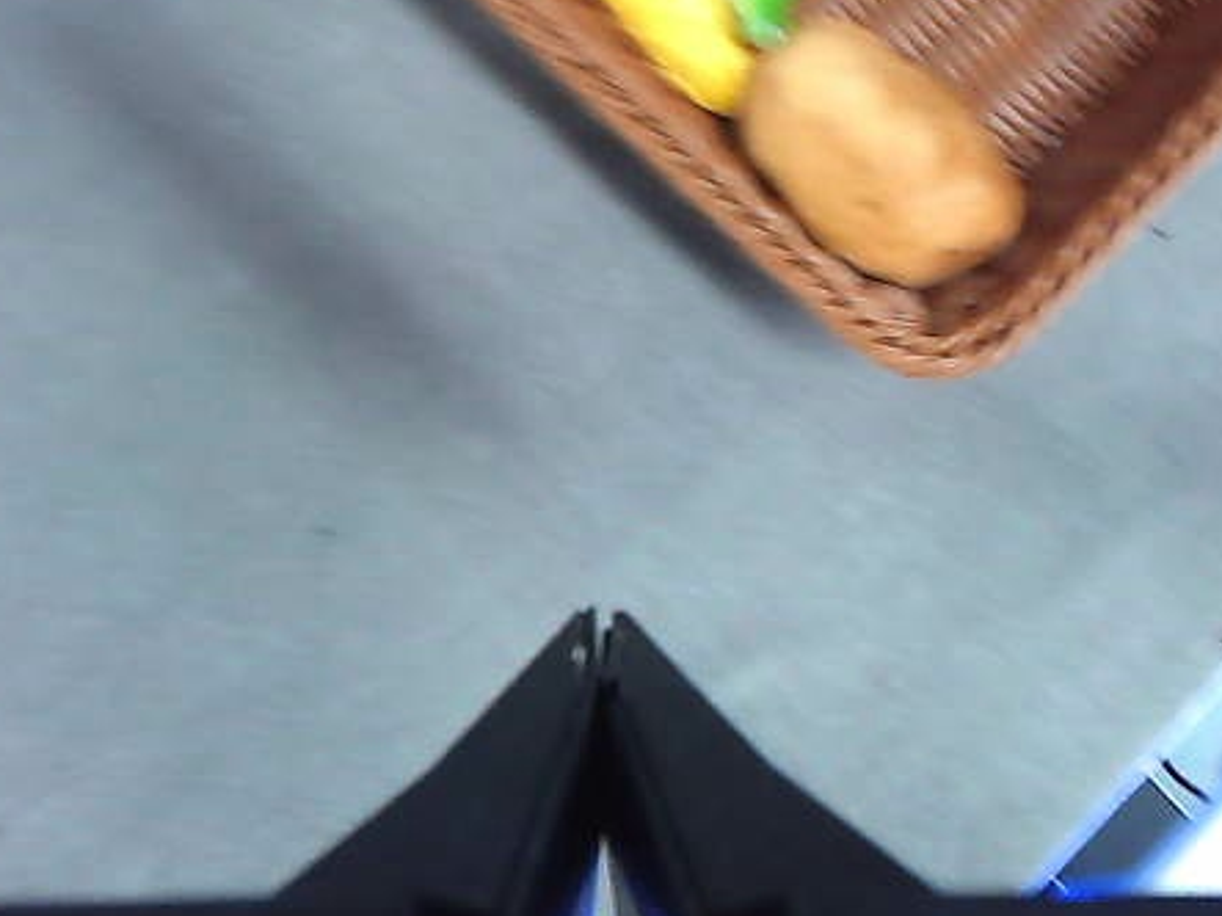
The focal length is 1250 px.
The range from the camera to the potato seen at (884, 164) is 414 millimetres.
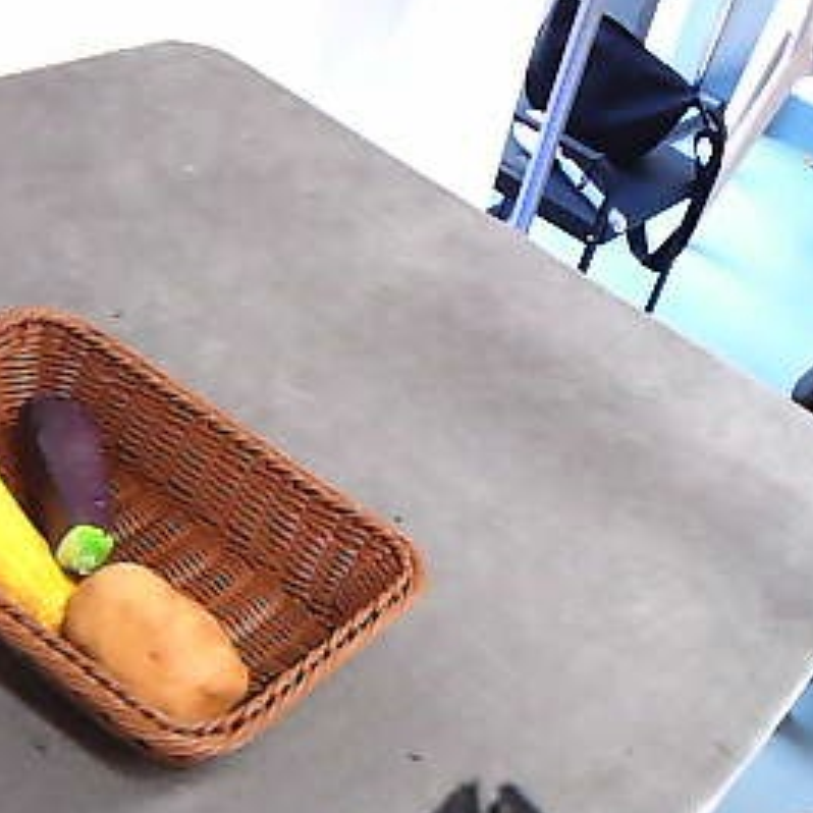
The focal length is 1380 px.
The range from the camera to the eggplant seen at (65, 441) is 766 millimetres.
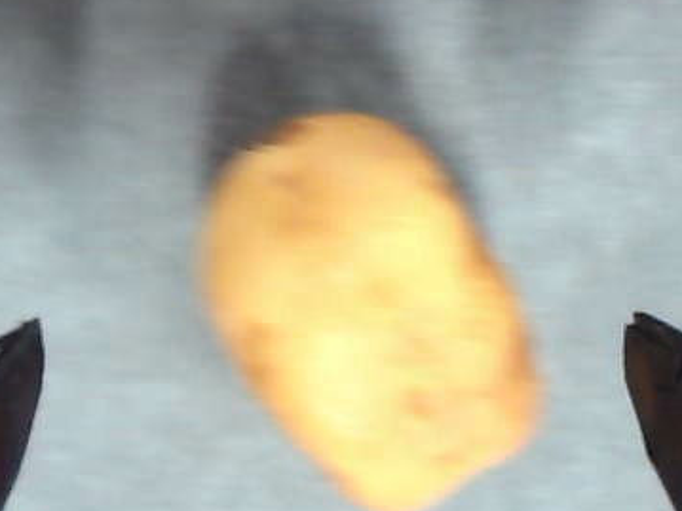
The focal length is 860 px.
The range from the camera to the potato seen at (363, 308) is 163 millimetres.
